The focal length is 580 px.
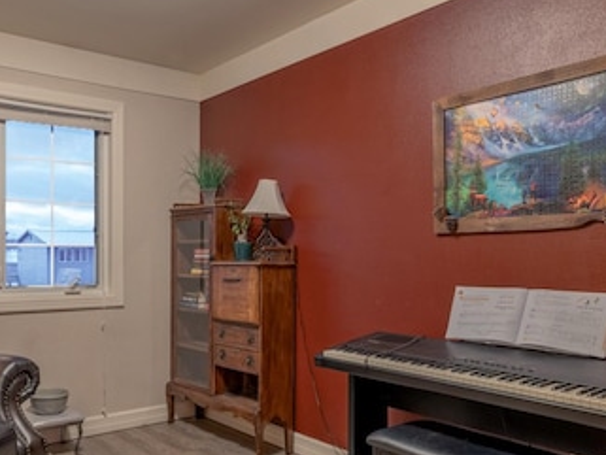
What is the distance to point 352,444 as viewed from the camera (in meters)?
2.59

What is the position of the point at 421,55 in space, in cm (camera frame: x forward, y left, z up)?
(288, -53, 79)

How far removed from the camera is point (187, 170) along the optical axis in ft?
13.5

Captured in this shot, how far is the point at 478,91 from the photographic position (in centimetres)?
266

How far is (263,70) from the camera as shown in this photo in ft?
12.1

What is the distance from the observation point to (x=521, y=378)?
1.96 metres

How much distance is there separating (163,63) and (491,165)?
2314 mm

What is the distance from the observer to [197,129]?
418 cm

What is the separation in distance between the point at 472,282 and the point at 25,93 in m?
2.67

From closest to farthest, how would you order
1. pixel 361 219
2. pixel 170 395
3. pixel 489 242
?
pixel 489 242, pixel 361 219, pixel 170 395

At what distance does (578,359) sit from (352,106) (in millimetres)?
1618

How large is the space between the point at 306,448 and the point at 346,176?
1.53 meters

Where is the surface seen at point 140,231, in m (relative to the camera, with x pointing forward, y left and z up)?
(3.82, 1.11, -0.03)

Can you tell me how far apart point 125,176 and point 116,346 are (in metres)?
1.13

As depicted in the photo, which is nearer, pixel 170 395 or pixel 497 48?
pixel 497 48

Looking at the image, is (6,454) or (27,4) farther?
(27,4)

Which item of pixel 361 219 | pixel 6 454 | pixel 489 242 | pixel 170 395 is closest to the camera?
pixel 6 454

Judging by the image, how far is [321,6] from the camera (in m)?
3.19

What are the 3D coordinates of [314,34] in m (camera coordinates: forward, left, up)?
(3.36, -0.04, 1.06)

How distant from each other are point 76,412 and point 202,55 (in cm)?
239

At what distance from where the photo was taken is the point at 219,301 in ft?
11.3

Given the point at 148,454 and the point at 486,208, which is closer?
the point at 486,208

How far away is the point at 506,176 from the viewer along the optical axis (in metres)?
2.57
